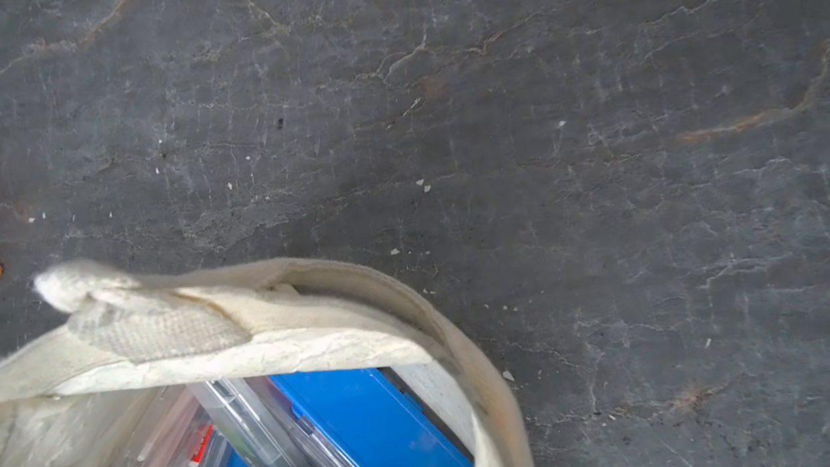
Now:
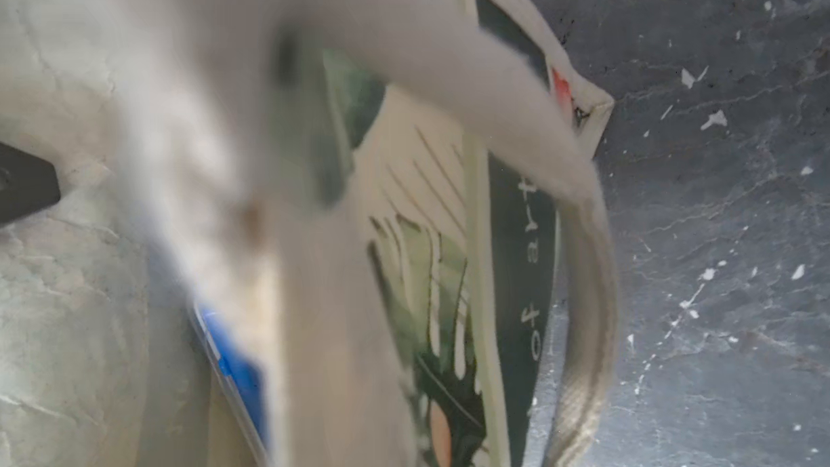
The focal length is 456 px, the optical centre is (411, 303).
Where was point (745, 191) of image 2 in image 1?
hidden
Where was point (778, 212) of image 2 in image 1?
hidden
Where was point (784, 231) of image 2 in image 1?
hidden
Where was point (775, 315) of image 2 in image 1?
out of view
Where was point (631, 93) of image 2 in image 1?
hidden
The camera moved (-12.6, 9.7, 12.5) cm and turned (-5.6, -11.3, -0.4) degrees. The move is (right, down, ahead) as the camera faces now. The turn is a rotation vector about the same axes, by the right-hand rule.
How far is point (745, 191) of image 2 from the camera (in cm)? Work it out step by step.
Same point in image 1: hidden, so can't triangulate
Depth ≈ 23.0 cm
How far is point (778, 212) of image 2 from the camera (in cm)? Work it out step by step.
Same point in image 1: hidden, so can't triangulate
Depth ≈ 22.5 cm
